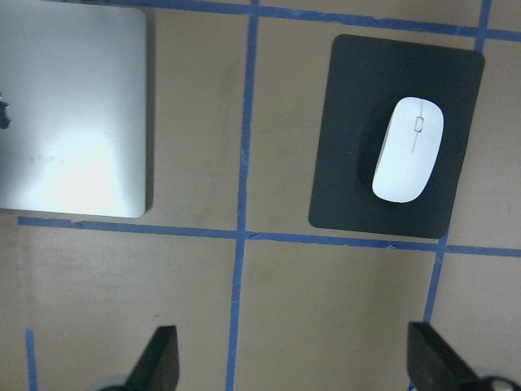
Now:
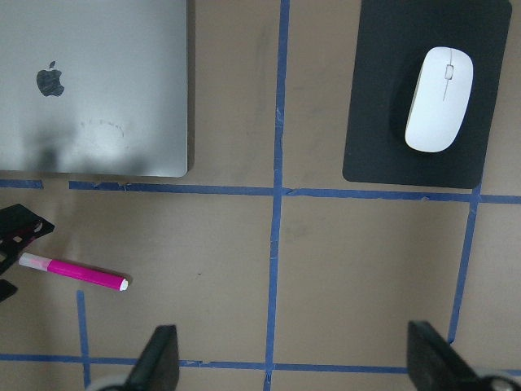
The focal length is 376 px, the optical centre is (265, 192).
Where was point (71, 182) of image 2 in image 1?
[20, 218]
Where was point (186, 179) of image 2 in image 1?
[145, 219]
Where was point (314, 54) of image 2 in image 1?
[282, 98]
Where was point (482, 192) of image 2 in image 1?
[448, 242]
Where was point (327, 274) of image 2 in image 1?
[289, 319]
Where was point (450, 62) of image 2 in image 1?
[420, 114]
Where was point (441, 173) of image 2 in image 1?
[408, 222]
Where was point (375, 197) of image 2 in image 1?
[341, 244]
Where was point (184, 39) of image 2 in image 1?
[144, 76]
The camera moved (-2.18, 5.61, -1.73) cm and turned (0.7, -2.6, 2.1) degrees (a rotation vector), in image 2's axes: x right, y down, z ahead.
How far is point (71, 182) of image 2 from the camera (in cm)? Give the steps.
Same point in image 1: (20, 218)
Lens distortion: small
With the camera's turn undone = (20, 218) rotated by (-0.7, 2.6, -2.1) degrees = (45, 230)
Disparity in y = 230 - 182 = 48 px
Pixels from centre = 230 - 192 = 38 px
Depth = (focal length × move down - pixels from centre × move ahead) / disparity = (376 × 5.61 - 38 × (-1.73)) / 48 = (2109.36 - (-65.74)) / 48 = 2175.1 / 48 = 45.3 cm
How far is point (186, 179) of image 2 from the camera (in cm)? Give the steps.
Same point in image 1: (145, 219)
Lens distortion: small
With the camera's turn undone = (145, 219) rotated by (-0.7, 2.6, -2.1) degrees = (165, 227)
Disparity in y = 227 - 179 = 48 px
Pixels from centre = 227 - 192 = 35 px
Depth = (focal length × move down - pixels from centre × move ahead) / disparity = (376 × 5.61 - 35 × (-1.73)) / 48 = (2109.36 - (-60.55)) / 48 = 2169.91 / 48 = 45.2 cm
